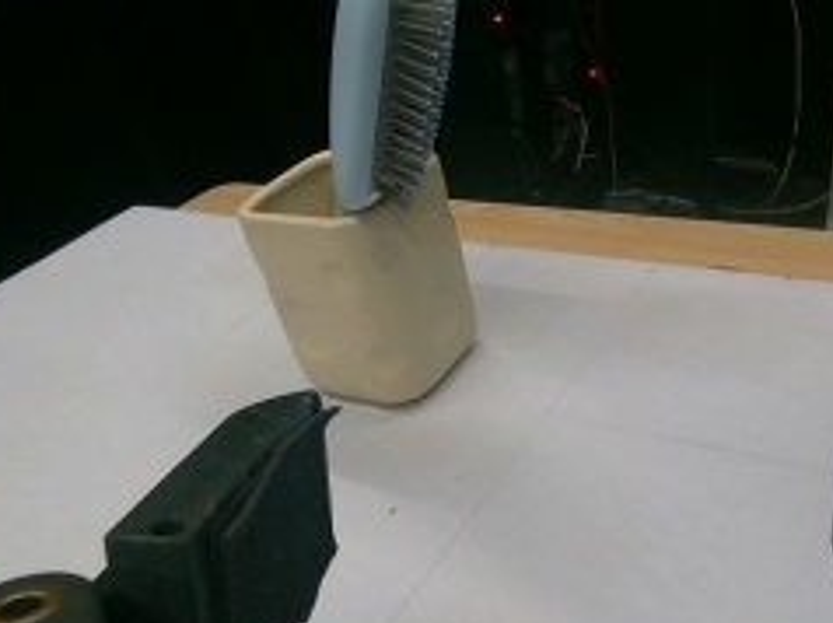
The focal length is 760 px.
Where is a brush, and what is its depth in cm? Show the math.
Location: (397, 96)
Edge pixels: (330, 106), (439, 106)
Size in pixels = 439 − 330 = 109 px
True size ≈ 4.2 cm
Depth = focal length × true size / size in pixels = 760 × 4.2 / 109 = 29.3 cm
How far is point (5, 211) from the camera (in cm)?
121.3
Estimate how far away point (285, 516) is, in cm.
8.4
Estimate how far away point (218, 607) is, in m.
0.071
